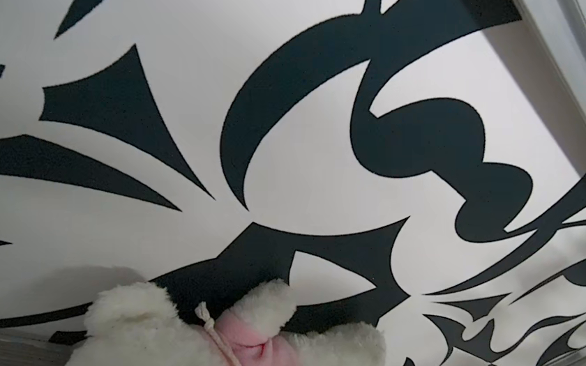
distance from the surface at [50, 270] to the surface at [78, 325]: 7.2 cm
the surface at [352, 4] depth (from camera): 25.8 cm
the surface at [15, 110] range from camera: 25.3 cm
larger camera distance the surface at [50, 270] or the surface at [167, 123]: the surface at [50, 270]
